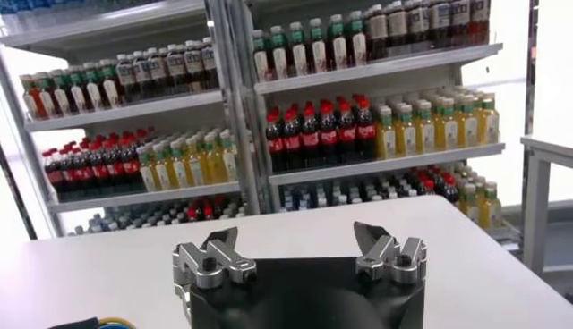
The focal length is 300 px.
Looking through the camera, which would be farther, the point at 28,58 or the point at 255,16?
the point at 28,58

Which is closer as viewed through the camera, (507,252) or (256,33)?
(507,252)

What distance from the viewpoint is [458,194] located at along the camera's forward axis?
3.815 feet

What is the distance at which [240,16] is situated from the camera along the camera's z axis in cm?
106.3

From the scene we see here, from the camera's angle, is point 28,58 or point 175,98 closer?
point 175,98

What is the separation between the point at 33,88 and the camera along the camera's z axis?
47.96 inches

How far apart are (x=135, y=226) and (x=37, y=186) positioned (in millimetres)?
1196

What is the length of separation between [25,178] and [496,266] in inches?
103.45

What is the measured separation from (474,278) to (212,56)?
3.561 feet

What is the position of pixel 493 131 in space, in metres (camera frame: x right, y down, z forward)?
(0.739, -0.131, 1.067)

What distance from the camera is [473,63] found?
1343 millimetres

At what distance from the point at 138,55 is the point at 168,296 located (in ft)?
3.45

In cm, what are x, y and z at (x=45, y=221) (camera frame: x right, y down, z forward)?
(-171.2, 37.3, 205.8)

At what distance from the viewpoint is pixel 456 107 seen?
1081 millimetres

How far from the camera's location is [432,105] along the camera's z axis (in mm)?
1117

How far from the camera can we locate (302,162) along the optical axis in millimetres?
1177

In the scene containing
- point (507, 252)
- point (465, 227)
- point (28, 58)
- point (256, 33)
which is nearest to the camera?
point (507, 252)

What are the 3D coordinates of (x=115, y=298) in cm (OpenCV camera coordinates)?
(-26.4, 19.8, 44.7)

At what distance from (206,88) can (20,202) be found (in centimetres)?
89.4

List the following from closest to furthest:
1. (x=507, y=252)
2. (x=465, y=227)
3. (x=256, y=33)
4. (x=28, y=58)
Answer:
(x=507, y=252)
(x=465, y=227)
(x=256, y=33)
(x=28, y=58)

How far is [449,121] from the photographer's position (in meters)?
1.07

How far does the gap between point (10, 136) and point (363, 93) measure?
7.431 ft

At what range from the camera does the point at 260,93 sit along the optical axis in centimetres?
110.3
